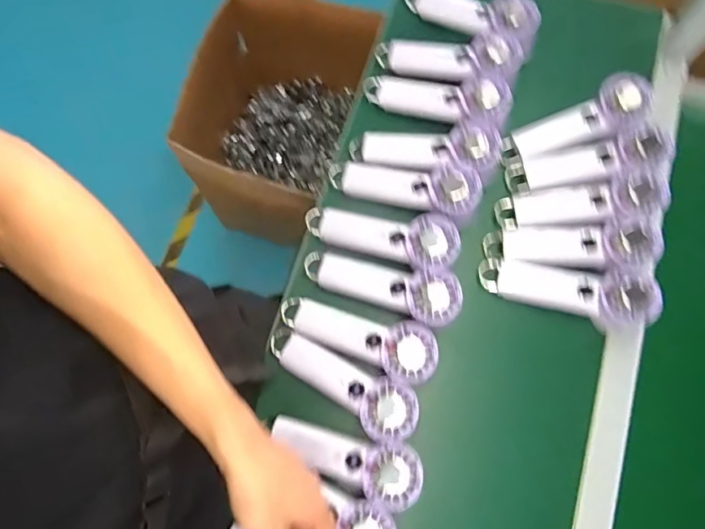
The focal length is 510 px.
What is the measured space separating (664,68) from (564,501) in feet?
1.990

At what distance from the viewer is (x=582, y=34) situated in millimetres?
778

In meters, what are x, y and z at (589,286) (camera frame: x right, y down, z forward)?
(0.282, 0.027, 0.604)

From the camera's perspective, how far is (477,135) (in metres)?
0.643

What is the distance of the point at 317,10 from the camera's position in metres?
1.221

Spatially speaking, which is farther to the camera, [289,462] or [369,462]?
[369,462]

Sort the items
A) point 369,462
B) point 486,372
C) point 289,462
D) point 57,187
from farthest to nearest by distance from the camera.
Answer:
point 486,372
point 369,462
point 289,462
point 57,187

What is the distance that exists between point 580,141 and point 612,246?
0.503ft

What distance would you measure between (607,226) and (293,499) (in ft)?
1.577

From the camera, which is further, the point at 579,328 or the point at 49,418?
the point at 579,328

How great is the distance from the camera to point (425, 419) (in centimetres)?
73.1

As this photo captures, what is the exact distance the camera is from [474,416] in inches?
27.71

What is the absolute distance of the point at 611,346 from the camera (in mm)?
621

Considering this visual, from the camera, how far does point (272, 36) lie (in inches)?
50.76

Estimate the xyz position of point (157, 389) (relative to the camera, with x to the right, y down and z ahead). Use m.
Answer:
(-0.139, 0.090, 0.362)

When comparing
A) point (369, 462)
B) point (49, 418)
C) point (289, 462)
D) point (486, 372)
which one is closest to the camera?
point (49, 418)

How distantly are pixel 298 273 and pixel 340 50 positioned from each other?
0.904 metres

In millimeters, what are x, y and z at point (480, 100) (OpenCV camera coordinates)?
(167, -215, 663)

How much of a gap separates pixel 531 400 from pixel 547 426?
37 mm

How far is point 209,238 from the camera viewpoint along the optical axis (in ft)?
5.939

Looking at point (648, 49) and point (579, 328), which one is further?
point (648, 49)

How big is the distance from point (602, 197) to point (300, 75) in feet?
3.296

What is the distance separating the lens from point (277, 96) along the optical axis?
4.820 ft
